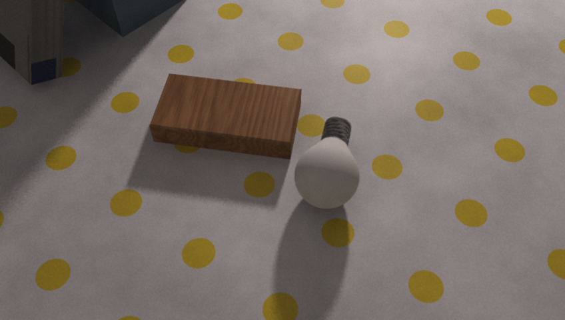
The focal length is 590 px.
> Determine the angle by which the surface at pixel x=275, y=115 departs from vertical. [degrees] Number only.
90
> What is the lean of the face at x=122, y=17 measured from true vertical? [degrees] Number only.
0
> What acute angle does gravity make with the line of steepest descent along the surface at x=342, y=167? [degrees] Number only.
61
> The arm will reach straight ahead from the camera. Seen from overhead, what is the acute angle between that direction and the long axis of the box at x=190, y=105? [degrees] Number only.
81
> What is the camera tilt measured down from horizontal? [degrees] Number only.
54
